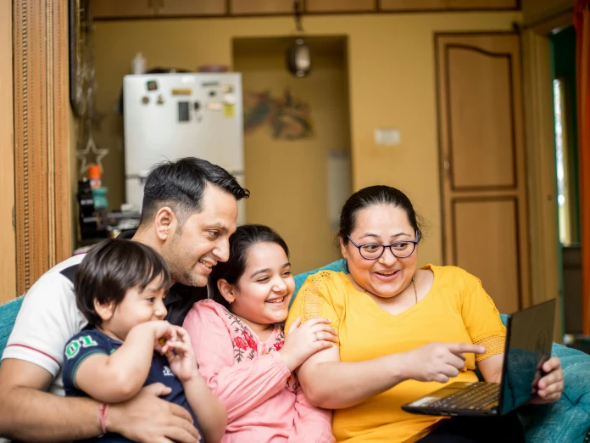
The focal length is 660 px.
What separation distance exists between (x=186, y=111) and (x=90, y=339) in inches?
142

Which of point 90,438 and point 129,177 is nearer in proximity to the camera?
point 90,438

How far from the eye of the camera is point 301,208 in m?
6.29

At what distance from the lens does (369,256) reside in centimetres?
167

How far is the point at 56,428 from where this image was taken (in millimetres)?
1239

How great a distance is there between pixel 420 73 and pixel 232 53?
5.53 feet

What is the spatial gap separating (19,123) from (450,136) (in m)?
3.68

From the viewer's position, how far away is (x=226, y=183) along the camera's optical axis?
171 centimetres

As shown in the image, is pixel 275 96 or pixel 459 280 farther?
pixel 275 96

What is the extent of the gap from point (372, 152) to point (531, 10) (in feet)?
5.58

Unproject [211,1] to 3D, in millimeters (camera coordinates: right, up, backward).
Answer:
(-684, 1802, -5405)

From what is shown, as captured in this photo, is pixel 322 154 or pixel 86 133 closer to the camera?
pixel 86 133

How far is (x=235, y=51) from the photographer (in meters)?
6.04

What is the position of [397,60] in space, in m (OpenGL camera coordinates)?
(0.86, 1.35, -5.56)

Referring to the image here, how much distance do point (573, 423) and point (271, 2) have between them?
460 cm

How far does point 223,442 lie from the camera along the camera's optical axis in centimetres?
153

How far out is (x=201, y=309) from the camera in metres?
1.67

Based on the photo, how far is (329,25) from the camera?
217 inches

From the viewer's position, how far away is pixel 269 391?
1.54m

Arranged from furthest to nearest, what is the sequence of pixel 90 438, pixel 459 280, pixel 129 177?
pixel 129 177, pixel 459 280, pixel 90 438

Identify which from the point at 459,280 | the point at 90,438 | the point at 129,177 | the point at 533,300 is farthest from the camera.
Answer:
the point at 533,300

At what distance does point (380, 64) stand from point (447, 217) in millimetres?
1396

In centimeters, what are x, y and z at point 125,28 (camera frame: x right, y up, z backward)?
(-139, 158, -539)
